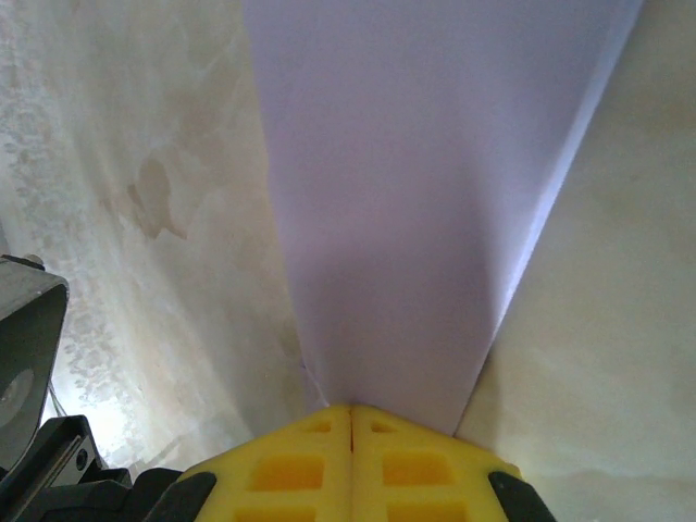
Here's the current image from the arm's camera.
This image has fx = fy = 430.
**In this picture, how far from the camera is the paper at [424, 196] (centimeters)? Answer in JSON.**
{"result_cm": 6.6}

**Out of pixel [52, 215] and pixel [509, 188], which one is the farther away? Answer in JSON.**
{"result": "pixel [52, 215]"}

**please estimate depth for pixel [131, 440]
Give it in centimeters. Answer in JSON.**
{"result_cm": 28.7}

